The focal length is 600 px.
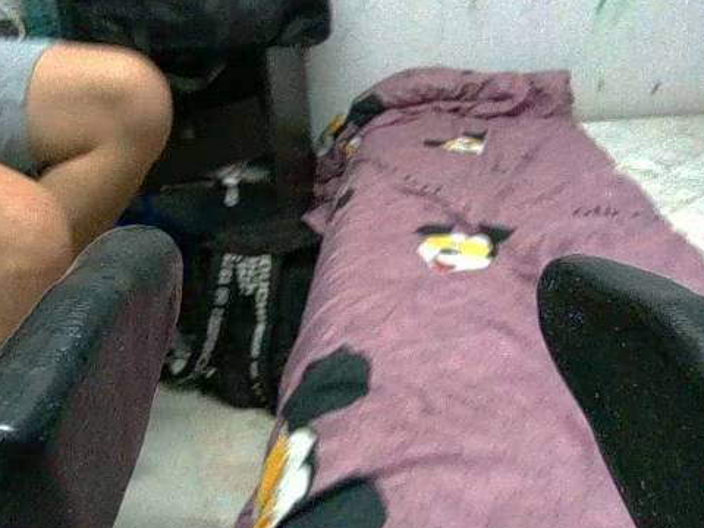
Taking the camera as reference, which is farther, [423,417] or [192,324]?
[192,324]

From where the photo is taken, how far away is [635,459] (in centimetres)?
8.1

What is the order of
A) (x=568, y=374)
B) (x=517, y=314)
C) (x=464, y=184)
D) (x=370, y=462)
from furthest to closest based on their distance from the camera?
(x=464, y=184) > (x=517, y=314) > (x=370, y=462) > (x=568, y=374)

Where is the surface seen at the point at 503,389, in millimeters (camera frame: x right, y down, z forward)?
(116, 96, 469)

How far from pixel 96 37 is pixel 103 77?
335 millimetres

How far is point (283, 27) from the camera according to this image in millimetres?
984

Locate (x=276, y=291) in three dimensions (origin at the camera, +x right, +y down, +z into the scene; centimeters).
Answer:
(-14.0, 4.9, 109.3)

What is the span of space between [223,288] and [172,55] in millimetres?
420

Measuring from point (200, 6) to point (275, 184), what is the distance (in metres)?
0.346

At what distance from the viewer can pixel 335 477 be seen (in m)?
0.405

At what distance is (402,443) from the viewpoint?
16.47 inches

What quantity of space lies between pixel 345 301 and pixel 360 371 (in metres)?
0.143

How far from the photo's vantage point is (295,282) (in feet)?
3.634

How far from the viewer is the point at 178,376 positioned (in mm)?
1195

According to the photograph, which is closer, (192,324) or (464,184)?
(464,184)

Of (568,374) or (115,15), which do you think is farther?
(115,15)

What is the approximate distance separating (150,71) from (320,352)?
1.398 ft

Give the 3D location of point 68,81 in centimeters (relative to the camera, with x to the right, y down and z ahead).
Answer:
(-34.5, -22.2, 69.8)

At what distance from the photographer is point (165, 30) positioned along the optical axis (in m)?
0.957

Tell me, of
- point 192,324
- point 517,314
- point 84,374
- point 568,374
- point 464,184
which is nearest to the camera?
point 84,374

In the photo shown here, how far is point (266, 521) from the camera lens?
0.419 metres

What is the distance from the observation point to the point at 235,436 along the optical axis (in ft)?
3.466

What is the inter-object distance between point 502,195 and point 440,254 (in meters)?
0.195
